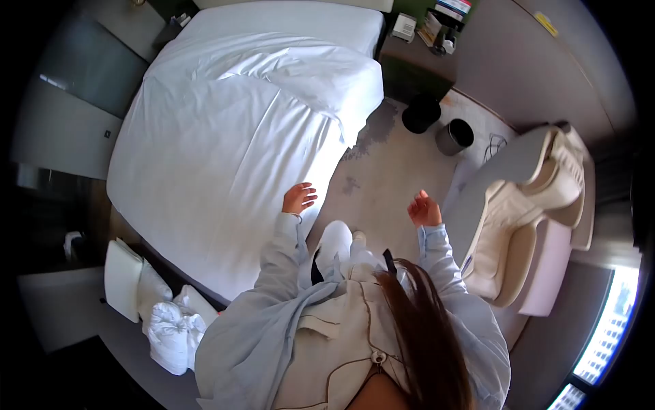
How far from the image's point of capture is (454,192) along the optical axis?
1.25 metres

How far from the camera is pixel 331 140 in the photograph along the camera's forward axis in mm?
899

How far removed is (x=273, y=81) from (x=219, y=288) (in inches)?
40.31

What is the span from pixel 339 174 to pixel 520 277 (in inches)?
59.27

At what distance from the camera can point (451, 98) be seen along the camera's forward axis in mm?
1382

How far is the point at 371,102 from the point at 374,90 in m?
0.07

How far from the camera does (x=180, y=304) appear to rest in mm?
973

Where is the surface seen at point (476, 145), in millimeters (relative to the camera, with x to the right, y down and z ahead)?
(1241, -469, 1390)

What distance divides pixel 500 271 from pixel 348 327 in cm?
131.7

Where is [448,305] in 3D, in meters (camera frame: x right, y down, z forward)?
(0.228, 0.198, 0.315)

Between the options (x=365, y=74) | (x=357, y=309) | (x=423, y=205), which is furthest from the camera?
(x=365, y=74)

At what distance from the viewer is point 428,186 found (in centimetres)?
140.2

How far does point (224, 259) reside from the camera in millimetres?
827

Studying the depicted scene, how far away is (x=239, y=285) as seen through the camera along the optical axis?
812mm

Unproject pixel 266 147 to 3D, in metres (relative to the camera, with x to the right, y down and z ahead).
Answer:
(-0.273, -0.235, 0.866)

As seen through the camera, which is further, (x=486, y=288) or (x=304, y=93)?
(x=486, y=288)

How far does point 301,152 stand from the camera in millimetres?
856

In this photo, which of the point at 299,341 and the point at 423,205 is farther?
the point at 423,205

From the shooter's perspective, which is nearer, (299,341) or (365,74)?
(299,341)

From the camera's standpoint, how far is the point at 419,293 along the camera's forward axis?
27.5 centimetres

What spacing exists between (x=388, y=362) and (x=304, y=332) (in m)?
0.12

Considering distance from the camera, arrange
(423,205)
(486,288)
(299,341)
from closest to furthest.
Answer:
(299,341) → (423,205) → (486,288)

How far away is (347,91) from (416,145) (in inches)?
32.52
